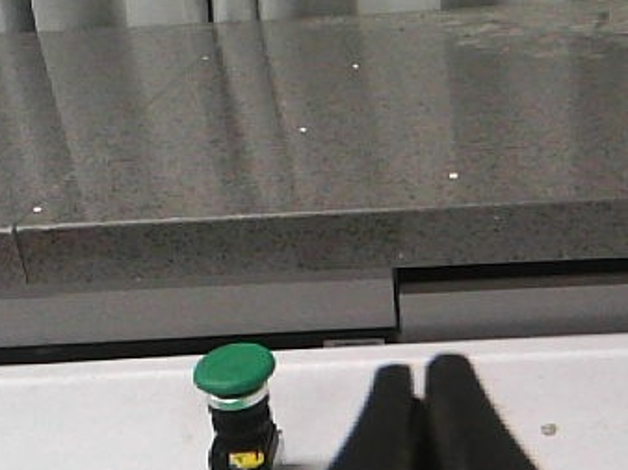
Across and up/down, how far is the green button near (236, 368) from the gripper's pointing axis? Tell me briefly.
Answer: It's 8.8 cm left and 16.3 cm down.
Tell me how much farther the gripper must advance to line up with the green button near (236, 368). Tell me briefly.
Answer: Still 27.2 cm.
